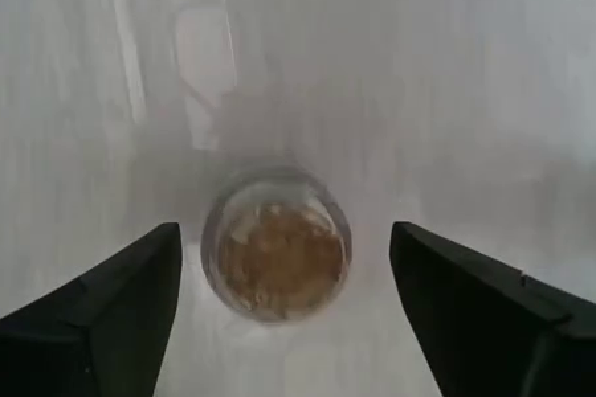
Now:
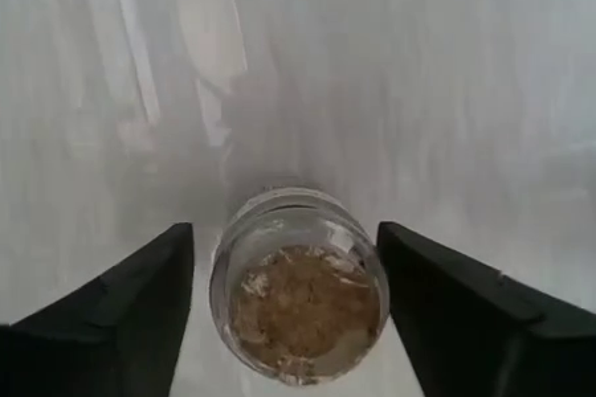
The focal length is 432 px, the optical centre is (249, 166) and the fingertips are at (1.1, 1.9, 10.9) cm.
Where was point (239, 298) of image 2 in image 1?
[226, 245]
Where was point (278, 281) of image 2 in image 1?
[260, 230]
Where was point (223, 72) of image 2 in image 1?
[212, 89]
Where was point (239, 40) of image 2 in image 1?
[229, 55]
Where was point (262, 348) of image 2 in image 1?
[244, 287]
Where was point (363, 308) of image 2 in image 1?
[329, 257]
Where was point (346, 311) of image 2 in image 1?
[314, 258]
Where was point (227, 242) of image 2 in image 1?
[217, 203]
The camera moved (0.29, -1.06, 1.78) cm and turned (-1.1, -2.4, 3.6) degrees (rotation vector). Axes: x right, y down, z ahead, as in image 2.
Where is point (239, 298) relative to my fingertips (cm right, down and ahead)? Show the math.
In image 1: (226, 245)
Lens distortion: small
Corrected for the turn = (226, 245) rotated by (1.1, 2.4, -3.6) degrees = (249, 237)
Disparity in y = 237 - 298 = -61 px
Pixels from centre = 237 - 166 = 71 px
Depth = (focal length × move down - pixels from centre × move ahead) / disparity = (432 × (-1.06) - 71 × 1.78) / (-61) = (-457.92 - 126.38) / (-61) = -584.3 / (-61) = 9.6 cm
Right of the camera = (x - centre x) × depth / focal length = (239 - 249) × 9.6 / 432 = -0.2 cm
Down from the camera = (y - centre y) × depth / focal length = (298 - 166) × 9.6 / 432 = 2.9 cm
From the fingertips = (right, down, depth) - fingertips = (-0.2, 2.9, 9.6) - (1.1, 1.9, 10.9) = (-1.3, 1.0, -1.3) cm
Between the fingers? yes
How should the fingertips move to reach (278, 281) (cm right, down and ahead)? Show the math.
In image 1: (260, 230)
Lens distortion: small
Corrected for the turn = (260, 230) rotated by (1.1, 2.4, -3.6) degrees = (282, 220)
Disparity in y = 220 - 281 = -61 px
Pixels from centre = 220 - 166 = 54 px
Depth = (focal length × move down - pixels from centre × move ahead) / disparity = (432 × (-1.06) - 54 × 1.78) / (-61) = (-457.92 - 96.12) / (-61) = -554.04 / (-61) = 9.1 cm
Right of the camera = (x - centre x) × depth / focal length = (278 - 249) × 9.1 / 432 = 0.6 cm
Down from the camera = (y - centre y) × depth / focal length = (281 - 166) × 9.1 / 432 = 2.4 cm
From the fingertips = (right, down, depth) - fingertips = (0.6, 2.4, 9.1) - (1.1, 1.9, 10.9) = (-0.5, 0.5, -1.8) cm
Between the fingers? yes
